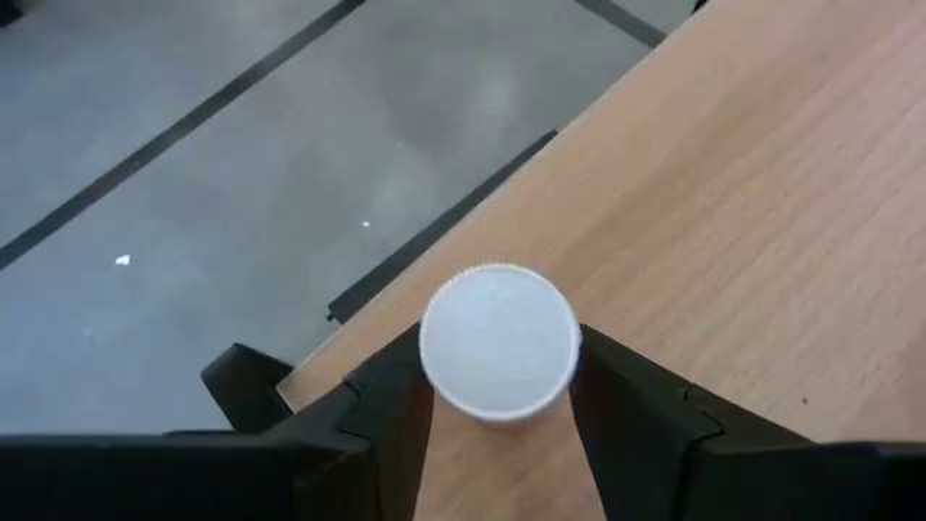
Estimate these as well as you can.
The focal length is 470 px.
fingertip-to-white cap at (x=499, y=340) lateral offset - Left by 0.5 centimetres
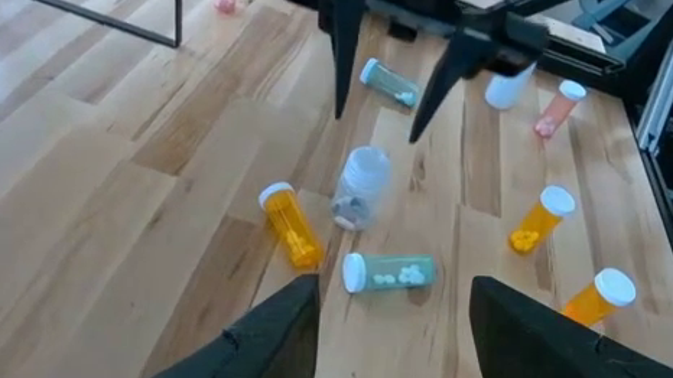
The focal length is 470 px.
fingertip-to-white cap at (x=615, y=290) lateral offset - Right by 16.2 centimetres
